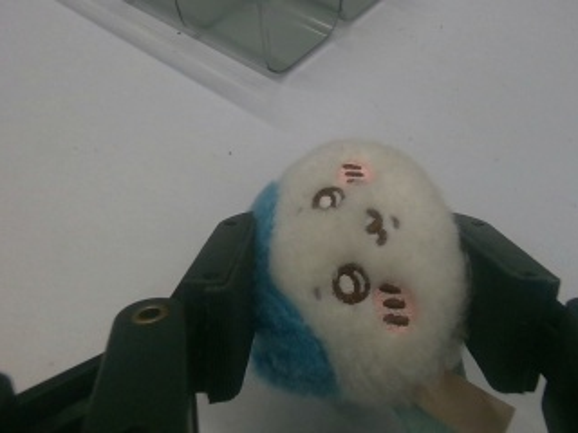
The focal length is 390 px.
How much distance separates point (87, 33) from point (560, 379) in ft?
0.861

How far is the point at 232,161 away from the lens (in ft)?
0.555

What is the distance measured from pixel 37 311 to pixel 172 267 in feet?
0.148

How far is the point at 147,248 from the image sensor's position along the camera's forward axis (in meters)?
0.146

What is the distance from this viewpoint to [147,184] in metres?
0.163

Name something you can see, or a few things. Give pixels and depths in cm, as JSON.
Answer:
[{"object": "small white plush toy", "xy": [367, 271], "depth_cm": 7.3}]

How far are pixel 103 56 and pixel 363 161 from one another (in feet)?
0.608

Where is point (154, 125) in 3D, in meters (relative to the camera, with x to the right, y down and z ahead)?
(-0.061, -0.042, 0.183)

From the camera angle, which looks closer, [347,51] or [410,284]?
[410,284]

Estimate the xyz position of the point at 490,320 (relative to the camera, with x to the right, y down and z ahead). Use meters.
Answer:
(0.038, 0.020, 0.073)

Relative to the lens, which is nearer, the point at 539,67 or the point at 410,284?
the point at 410,284

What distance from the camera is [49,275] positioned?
14.1 cm

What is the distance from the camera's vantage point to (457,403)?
2.79 inches

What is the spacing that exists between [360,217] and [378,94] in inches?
5.27

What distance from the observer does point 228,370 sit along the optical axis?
69 millimetres

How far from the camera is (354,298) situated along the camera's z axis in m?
0.073

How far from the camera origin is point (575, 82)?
0.197 meters

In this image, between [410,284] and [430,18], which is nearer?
[410,284]
